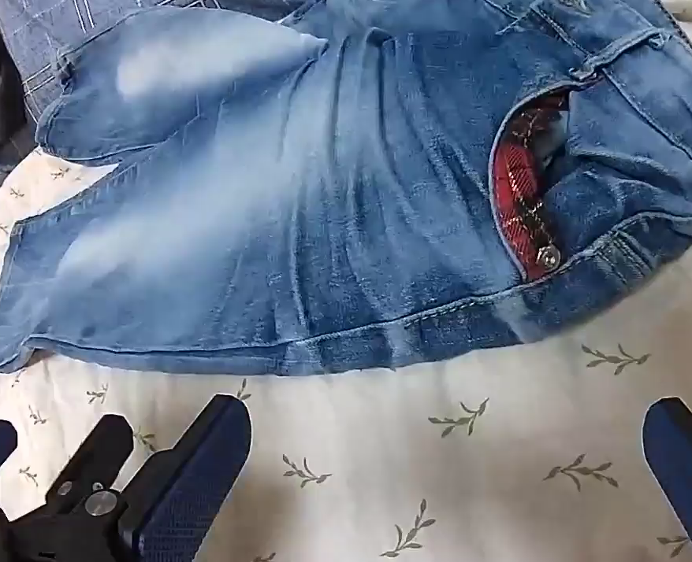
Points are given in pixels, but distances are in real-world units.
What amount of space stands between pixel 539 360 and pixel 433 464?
5.9 cm

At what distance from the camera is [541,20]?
0.792 feet

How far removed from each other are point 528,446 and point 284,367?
113 mm

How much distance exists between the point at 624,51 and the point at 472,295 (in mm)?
145

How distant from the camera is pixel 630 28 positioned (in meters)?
0.193

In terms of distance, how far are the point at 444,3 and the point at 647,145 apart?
205 mm

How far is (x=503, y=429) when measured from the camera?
174 millimetres

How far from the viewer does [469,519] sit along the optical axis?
0.162 m

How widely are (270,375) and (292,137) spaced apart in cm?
13.6

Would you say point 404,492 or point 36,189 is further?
point 36,189

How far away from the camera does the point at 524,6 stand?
25.8cm

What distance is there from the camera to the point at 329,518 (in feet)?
0.602

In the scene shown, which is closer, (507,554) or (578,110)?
(507,554)

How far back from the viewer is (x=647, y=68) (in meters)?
0.177

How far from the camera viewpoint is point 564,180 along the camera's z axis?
0.180m

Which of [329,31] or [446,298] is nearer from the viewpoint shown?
[446,298]

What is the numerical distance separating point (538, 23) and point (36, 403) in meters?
0.417

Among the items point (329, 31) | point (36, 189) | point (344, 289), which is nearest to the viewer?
point (344, 289)

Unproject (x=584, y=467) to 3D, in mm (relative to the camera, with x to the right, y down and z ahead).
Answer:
(85, 71, 154)

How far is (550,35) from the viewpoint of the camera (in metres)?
0.231

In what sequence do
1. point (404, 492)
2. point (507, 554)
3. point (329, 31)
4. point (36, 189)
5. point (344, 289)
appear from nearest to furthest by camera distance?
point (507, 554) < point (404, 492) < point (344, 289) < point (329, 31) < point (36, 189)

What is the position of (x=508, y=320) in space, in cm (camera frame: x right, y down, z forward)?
(6.3, 1.6, 18.0)

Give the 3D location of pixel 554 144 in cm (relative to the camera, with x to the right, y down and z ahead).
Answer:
(8.8, -5.9, 18.9)
